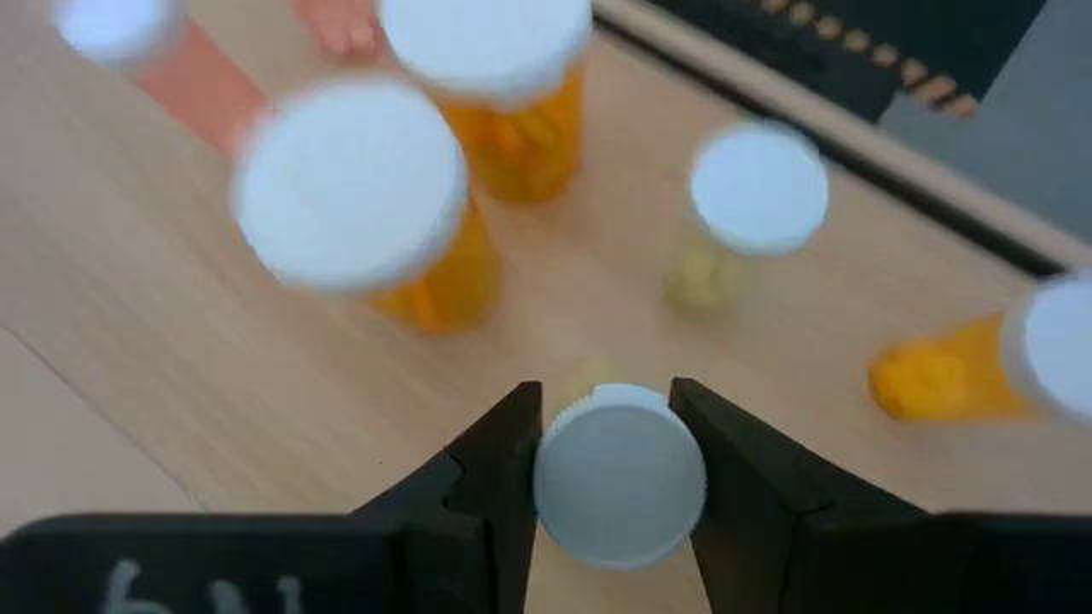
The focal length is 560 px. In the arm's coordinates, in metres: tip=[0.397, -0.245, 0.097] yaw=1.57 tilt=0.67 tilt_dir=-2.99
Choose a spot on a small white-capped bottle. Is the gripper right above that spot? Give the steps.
Small white-capped bottle: pixel (621, 473)
Spot straight below the gripper: (606, 403)
Offset right in the image ≈ 0.003 m
Offset up in the image ≈ -0.014 m
Image right, in the arm's axes = (cos(yaw), sin(yaw)) = (cos(1.57), sin(1.57)) = (0.001, 1.000)
Image up, in the arm's axes = (-sin(yaw), cos(yaw)) = (-1.000, 0.001)
Move = offset right × image right + offset up × image up = 0.003 × (0.001, 1.000) + (-0.014) × (-1.000, 0.001) = (0.014, 0.003) m
New position = tip + move = (0.397, -0.245) + (0.014, 0.003) = (0.411, -0.242) m
Distance to move = √(0.014² + 0.003²) = 0.014 m
Lined up (within 0.02 m)? 0.014 < 0.02, so yes
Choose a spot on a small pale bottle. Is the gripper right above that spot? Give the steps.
Small pale bottle: pixel (749, 208)
Spot straight below the gripper: (606, 403)
Offset right in the image ≈ 0.029 m
Offset up in the image ≈ 0.035 m
Image right, in the arm's axes = (cos(yaw), sin(yaw)) = (cos(1.57), sin(1.57)) = (0.001, 1.000)
Image up, in the arm's axes = (-sin(yaw), cos(yaw)) = (-1.000, 0.001)
Move = offset right × image right + offset up × image up = 0.029 × (0.001, 1.000) + 0.035 × (-1.000, 0.001) = (-0.035, 0.029) m
New position = tip + move = (0.397, -0.245) + (-0.035, 0.029) = (0.362, -0.216) m
Distance to move = √((-0.035)² + 0.029²) = 0.045 m
Lined up (within 0.02 m)? 0.045 ≥ 0.02, so no
